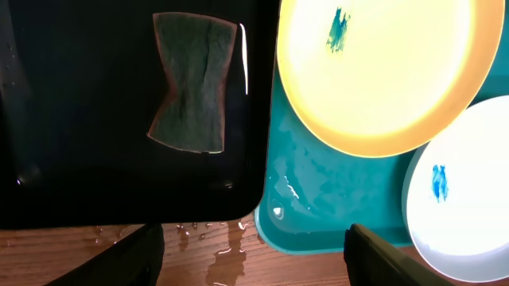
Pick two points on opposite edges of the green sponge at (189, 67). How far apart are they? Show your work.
Physical size: about 8.8 cm
Opposite edges: (181, 149), (195, 15)
Size in the image = sqrt((195 - 181)^2 + (149 - 15)^2) = 135 px
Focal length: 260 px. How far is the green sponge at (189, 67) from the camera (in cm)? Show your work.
Distance = focal length * physical size / size in the image = 260 * 8.8 / 135 = 16.9 cm
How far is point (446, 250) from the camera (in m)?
0.273
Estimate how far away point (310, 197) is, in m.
0.244
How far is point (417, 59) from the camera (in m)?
0.218
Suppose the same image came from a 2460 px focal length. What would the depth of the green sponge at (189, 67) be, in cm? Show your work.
Distance = focal length * physical size / size in the image = 2460 * 8.8 / 135 = 160.4 cm
